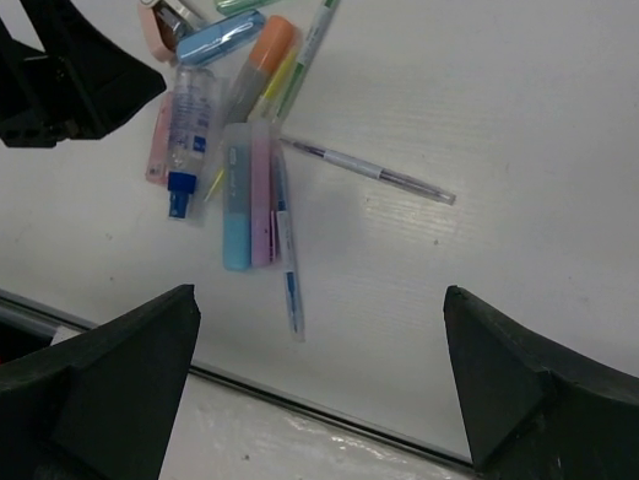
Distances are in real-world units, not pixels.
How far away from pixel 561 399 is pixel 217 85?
1.329 ft

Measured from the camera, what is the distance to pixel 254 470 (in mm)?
376

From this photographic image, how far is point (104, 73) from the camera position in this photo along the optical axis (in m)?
0.303

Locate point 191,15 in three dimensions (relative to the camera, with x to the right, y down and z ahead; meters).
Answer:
(-0.109, -0.193, 0.414)

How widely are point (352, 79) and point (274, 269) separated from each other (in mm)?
160

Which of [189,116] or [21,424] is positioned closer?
[21,424]

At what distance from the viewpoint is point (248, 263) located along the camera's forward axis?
0.382 m

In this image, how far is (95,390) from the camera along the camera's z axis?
90mm

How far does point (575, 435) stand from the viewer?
0.217 feet

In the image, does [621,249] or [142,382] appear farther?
[621,249]

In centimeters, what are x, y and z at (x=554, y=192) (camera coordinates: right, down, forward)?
(15.2, -3.1, 30.3)

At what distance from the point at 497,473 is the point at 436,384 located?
23.7 centimetres

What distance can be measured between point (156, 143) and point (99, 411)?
0.377m

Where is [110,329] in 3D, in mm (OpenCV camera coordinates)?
(-46, 20, 107)

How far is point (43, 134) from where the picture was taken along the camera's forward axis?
284 mm

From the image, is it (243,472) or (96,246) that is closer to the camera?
(243,472)

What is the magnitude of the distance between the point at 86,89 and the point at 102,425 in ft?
0.801

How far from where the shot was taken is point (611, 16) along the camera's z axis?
29.5 centimetres

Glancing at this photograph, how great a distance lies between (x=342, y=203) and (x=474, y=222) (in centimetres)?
9.8

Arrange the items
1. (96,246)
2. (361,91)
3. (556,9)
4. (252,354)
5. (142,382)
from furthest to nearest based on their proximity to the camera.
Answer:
(96,246)
(252,354)
(361,91)
(556,9)
(142,382)

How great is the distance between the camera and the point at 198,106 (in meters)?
0.408

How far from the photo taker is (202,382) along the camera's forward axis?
40.2 cm

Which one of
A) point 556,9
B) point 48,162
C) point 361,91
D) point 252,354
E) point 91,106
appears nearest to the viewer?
point 91,106
